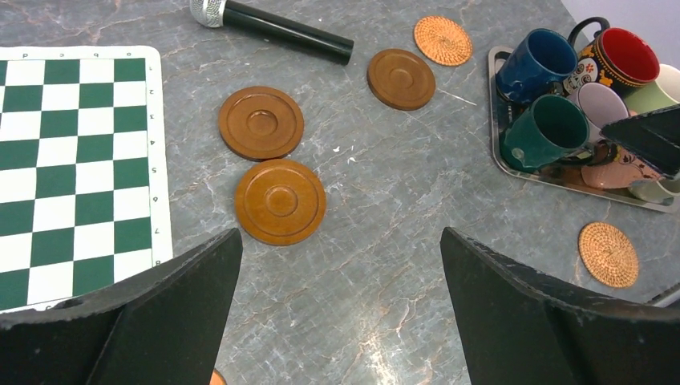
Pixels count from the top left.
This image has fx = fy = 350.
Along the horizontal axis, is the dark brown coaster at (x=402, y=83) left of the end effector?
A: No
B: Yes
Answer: A
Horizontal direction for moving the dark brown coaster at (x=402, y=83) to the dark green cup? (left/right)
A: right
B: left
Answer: A
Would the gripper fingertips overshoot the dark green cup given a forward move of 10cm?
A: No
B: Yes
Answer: A
